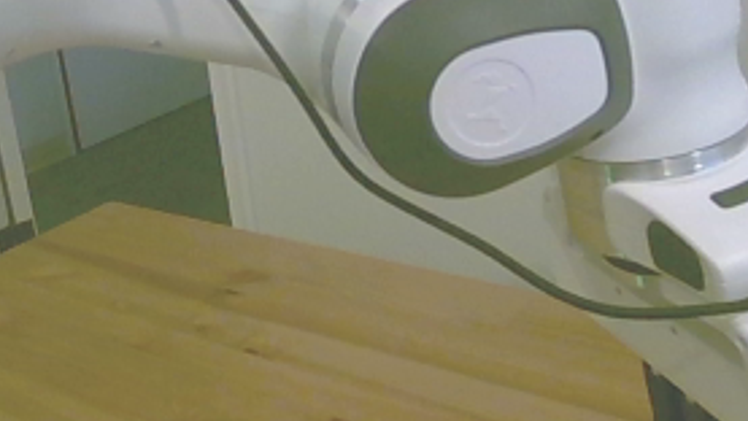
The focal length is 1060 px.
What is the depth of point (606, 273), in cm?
51.8
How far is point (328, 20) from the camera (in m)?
0.447
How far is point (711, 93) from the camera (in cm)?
42.5
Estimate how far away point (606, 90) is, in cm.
39.8
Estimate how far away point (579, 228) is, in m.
0.467
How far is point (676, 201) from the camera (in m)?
0.423
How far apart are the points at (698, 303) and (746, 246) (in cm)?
3.7
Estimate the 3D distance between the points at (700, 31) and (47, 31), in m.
0.260
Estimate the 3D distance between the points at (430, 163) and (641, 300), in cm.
16.0
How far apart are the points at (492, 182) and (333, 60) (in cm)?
7.8
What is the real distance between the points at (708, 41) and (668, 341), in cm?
14.5
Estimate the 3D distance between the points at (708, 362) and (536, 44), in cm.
16.9
